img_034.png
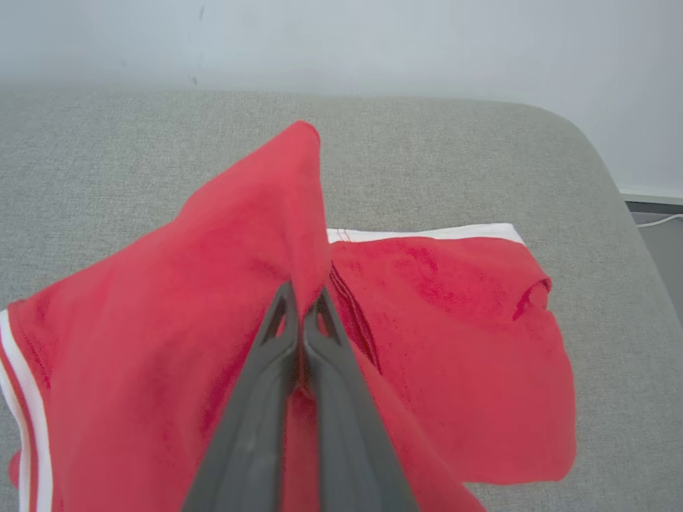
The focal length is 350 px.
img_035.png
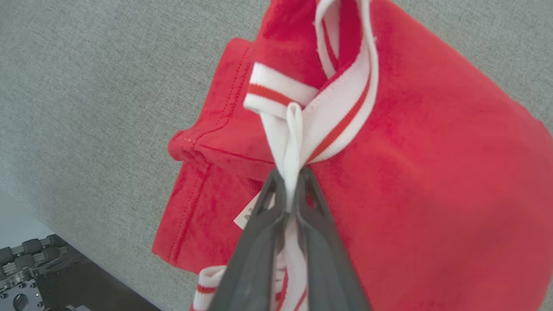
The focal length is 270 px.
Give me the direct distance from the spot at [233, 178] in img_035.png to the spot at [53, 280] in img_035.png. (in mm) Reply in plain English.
Around 401 mm, point to point.
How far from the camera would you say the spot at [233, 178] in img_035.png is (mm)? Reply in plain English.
171 mm, roughly.
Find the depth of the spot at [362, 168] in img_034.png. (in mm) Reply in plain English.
It's about 298 mm away.
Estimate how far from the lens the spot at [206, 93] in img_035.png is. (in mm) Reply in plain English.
About 184 mm.
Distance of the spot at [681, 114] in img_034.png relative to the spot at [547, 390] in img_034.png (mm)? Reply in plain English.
Just about 598 mm.
